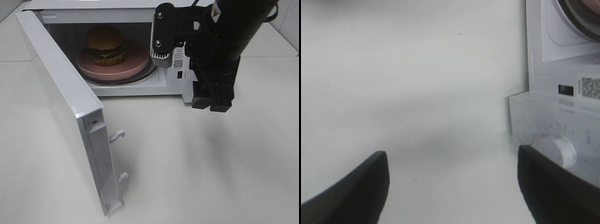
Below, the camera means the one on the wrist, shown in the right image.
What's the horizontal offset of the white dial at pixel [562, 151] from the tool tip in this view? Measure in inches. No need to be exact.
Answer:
5 inches right, more or less.
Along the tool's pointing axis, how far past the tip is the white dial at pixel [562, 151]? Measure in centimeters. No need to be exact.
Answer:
The white dial at pixel [562, 151]: 10 centimeters.
